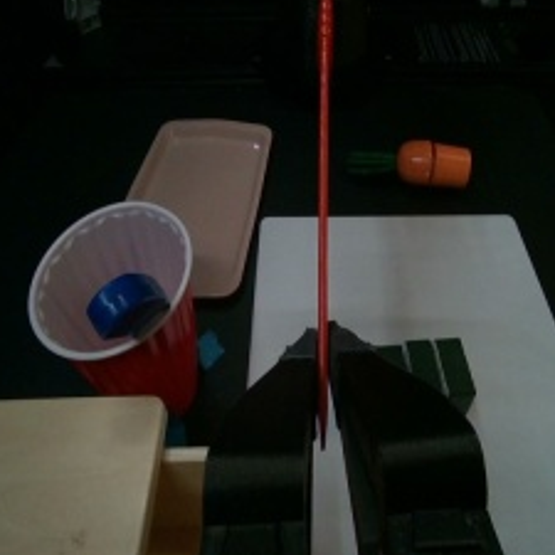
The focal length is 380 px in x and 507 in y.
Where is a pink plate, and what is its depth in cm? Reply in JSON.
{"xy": [205, 183], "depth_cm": 41.5}
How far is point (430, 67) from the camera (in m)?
0.52
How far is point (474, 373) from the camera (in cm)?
29.3
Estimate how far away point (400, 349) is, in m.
0.28
